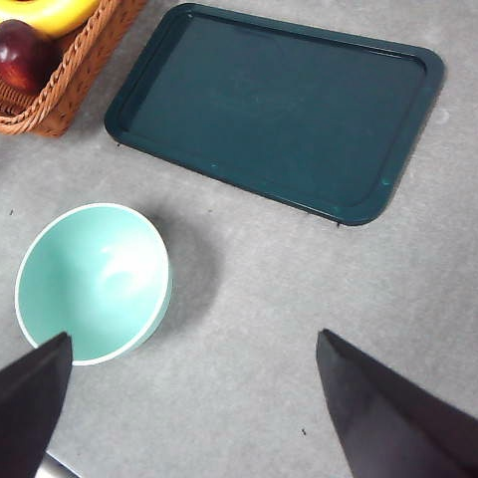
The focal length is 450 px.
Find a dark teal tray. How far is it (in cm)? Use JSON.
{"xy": [304, 117], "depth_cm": 37.8}
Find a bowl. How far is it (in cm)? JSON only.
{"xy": [94, 281], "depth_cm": 38.1}
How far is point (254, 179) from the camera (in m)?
0.369
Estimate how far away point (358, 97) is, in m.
0.370
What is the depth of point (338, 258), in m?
0.335
